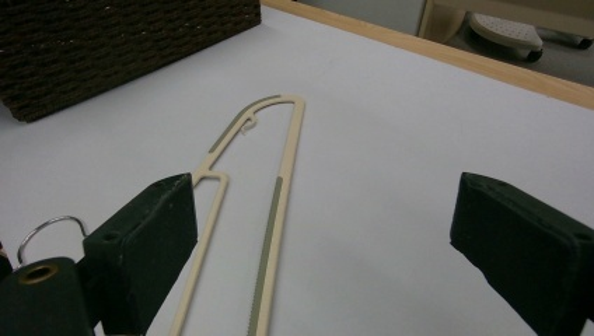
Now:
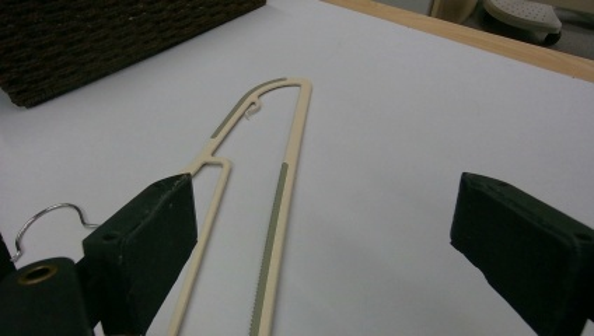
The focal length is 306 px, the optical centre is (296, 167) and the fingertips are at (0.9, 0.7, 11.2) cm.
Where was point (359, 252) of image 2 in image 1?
[354, 259]
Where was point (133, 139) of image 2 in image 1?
[132, 153]
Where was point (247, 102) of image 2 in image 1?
[243, 118]
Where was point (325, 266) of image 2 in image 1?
[321, 272]
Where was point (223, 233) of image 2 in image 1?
[221, 243]
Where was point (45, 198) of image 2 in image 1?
[46, 210]
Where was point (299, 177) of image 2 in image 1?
[293, 190]
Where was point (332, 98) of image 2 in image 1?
[325, 115]
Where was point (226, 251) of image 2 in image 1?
[224, 260]
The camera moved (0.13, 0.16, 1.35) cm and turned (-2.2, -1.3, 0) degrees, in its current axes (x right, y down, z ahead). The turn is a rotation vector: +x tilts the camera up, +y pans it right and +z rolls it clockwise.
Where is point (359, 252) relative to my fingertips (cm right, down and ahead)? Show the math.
Match in image 1: (354, 259)
Lens distortion: small
With the camera's turn undone = (354, 259) rotated by (2.2, 1.3, 0) degrees = (361, 247)
Shift in y = 247 - 252 = -5 px, too small to triangulate
Estimated depth: about 21.2 cm
Right of the camera = (x - centre x) * depth / focal length = (359 - 296) * 21.2 / 306 = 4.4 cm
Down from the camera = (y - centre y) * depth / focal length = (252 - 167) * 21.2 / 306 = 5.9 cm
From the fingertips = (right, down, depth) - fingertips = (4.4, 5.9, 21.2) - (0.9, 0.7, 11.2) = (3.5, 5.2, 10.0) cm
Between the fingers? no
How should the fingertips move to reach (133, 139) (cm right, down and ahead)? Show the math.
Match in image 1: (132, 153)
Lens distortion: small
With the camera's turn undone = (132, 153) rotated by (2.2, 1.3, 0) degrees = (140, 141)
Shift in x = 140 - 133 = 7 px, too small to triangulate
Estimated depth: about 30.2 cm
Right of the camera = (x - centre x) * depth / focal length = (133 - 296) * 30.2 / 306 = -16.1 cm
Down from the camera = (y - centre y) * depth / focal length = (139 - 167) * 30.2 / 306 = -2.8 cm
From the fingertips = (right, down, depth) - fingertips = (-16.1, -2.8, 30.2) - (0.9, 0.7, 11.2) = (-17.0, -3.5, 19.0) cm
Between the fingers? no
